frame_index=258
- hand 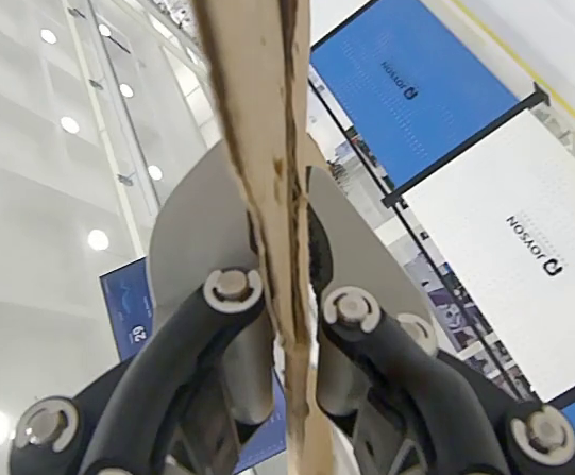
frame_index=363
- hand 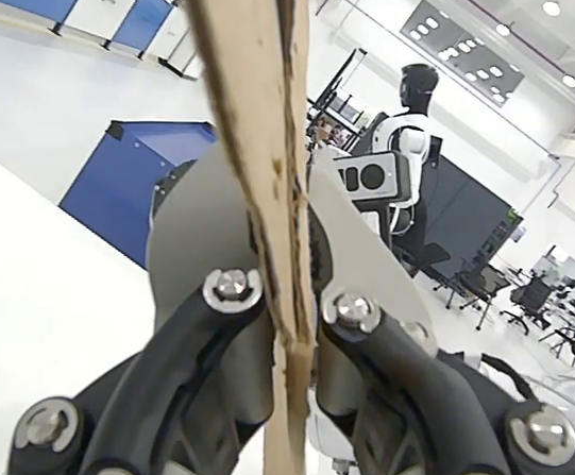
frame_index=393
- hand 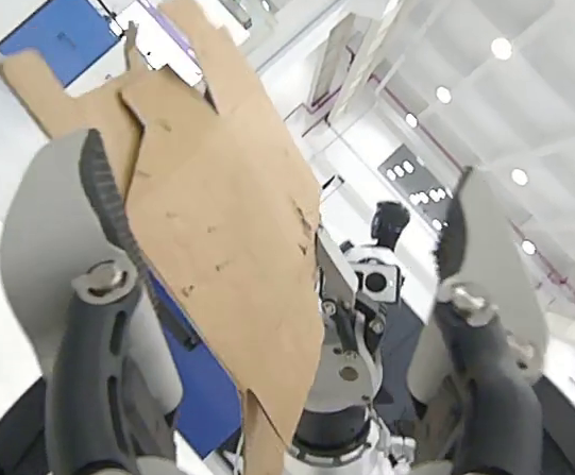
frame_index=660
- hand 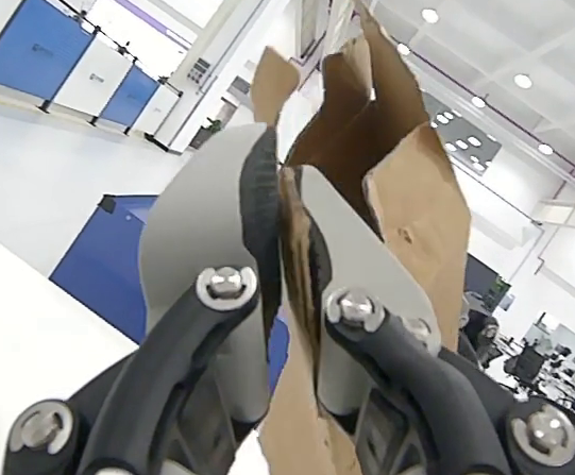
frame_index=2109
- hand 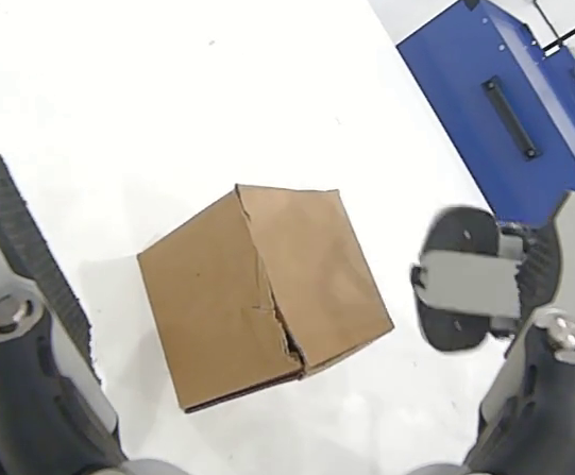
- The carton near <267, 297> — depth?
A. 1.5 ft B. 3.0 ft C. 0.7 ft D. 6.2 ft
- C. 0.7 ft
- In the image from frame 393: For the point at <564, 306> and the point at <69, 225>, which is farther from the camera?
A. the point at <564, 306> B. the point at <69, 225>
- A. the point at <564, 306>
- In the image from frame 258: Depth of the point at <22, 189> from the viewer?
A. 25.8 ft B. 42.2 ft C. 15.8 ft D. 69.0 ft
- C. 15.8 ft
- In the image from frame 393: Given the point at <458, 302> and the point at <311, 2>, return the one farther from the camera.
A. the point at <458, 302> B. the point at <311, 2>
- B. the point at <311, 2>
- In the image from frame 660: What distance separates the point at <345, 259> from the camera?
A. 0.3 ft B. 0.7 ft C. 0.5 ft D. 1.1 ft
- A. 0.3 ft
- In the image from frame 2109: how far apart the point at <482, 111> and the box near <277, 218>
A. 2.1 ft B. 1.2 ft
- A. 2.1 ft
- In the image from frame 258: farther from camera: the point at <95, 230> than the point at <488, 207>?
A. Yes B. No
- A. Yes
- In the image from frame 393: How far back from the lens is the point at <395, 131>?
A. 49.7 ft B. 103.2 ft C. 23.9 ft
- C. 23.9 ft
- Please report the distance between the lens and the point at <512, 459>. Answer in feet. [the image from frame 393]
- 0.2 ft
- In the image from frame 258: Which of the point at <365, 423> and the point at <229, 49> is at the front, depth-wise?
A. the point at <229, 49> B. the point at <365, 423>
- A. the point at <229, 49>
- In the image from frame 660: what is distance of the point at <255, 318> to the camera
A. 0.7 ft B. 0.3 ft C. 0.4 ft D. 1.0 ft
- B. 0.3 ft
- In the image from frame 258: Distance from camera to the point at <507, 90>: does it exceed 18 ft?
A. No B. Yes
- A. No
